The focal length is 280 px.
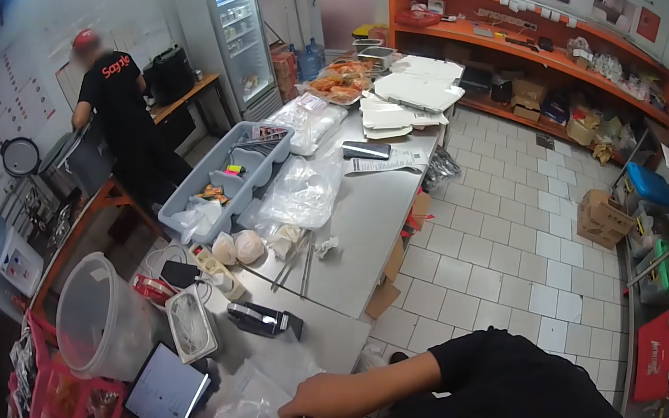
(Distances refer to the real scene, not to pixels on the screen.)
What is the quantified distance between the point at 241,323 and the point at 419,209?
3.522ft

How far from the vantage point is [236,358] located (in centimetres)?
60.3

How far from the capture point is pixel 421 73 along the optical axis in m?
1.285

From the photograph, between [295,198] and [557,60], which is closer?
[295,198]

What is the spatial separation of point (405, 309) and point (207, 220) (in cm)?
111.0

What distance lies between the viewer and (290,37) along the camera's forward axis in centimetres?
308.9

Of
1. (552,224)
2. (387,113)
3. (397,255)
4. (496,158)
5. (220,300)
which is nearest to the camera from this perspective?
(220,300)

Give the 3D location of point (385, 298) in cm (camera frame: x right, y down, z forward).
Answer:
(24.6, 44.6, 132.7)

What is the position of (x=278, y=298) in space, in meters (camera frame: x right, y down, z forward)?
(-0.144, 0.221, 0.667)

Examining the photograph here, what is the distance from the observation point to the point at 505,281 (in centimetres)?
138.6

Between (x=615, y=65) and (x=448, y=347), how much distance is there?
10.110 feet

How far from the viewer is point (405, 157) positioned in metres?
0.897

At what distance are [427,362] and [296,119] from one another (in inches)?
40.06

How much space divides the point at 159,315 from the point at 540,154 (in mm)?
2826

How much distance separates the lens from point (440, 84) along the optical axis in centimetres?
117.2

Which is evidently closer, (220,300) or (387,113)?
(220,300)

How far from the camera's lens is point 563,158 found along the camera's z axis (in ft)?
6.313

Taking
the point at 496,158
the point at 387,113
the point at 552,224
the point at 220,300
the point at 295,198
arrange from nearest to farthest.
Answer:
the point at 220,300 → the point at 295,198 → the point at 387,113 → the point at 552,224 → the point at 496,158

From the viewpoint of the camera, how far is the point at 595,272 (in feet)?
4.005

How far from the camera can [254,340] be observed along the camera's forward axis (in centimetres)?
64.4

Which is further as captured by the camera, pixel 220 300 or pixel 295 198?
pixel 295 198

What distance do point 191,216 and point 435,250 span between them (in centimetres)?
135.9

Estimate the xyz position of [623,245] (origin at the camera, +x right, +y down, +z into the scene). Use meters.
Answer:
(2.042, 0.276, 1.169)
